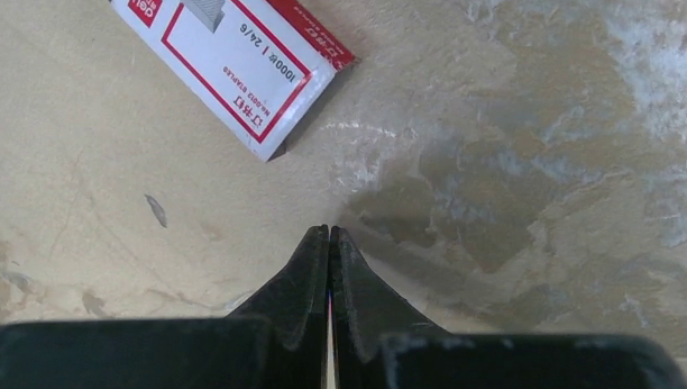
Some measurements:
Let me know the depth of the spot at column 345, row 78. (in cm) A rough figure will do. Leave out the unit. 14
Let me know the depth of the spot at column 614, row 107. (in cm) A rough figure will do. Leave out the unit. 11
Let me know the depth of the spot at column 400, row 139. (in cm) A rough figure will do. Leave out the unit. 14
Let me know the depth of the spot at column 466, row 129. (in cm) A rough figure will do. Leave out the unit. 13
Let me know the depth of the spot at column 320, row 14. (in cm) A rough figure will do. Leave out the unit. 13
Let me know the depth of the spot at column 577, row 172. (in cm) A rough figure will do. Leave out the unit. 12
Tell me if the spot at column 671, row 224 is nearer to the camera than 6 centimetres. No
